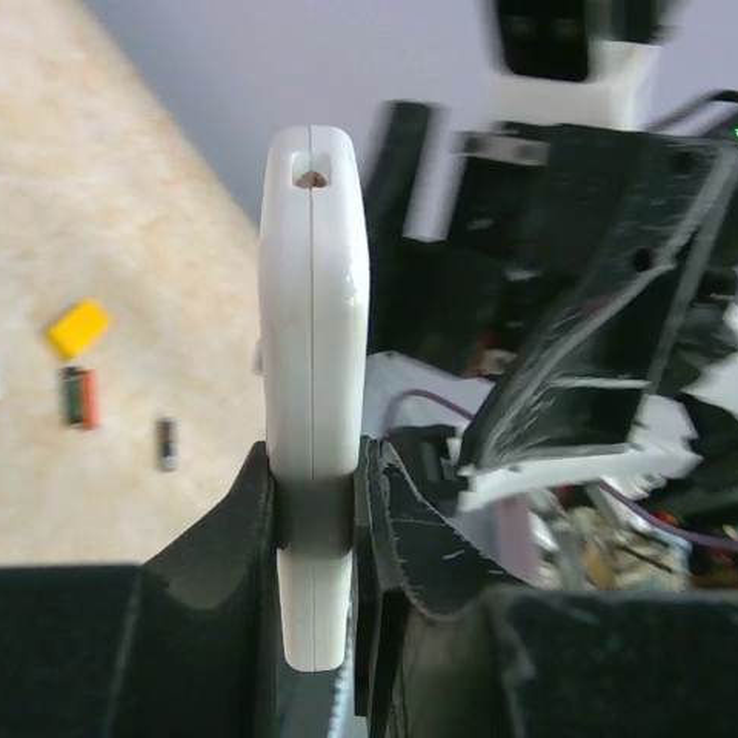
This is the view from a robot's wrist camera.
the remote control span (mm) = 110
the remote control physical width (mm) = 16
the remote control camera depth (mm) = 99
